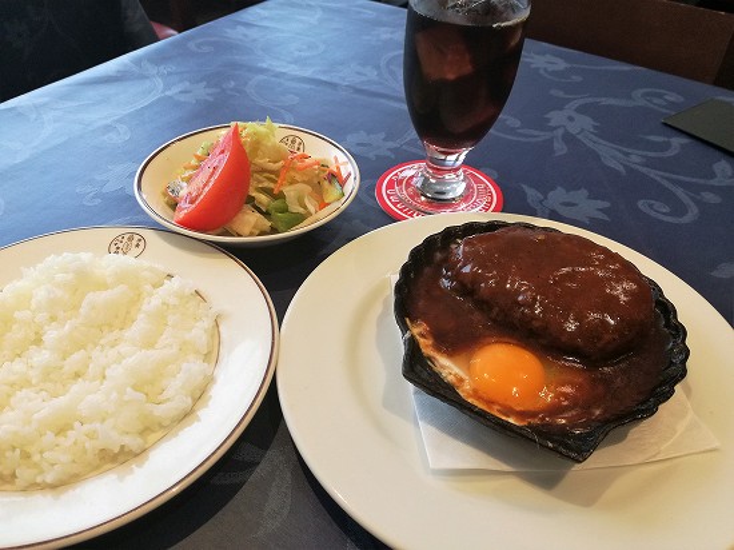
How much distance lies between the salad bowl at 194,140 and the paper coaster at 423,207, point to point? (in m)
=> 0.179 m.
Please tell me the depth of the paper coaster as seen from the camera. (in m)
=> 0.592 m.
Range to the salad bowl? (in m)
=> 0.598 m.
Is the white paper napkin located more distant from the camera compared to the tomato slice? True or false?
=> False.
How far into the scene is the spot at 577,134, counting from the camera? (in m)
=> 0.695 m.
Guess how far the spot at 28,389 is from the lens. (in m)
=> 0.427 m.
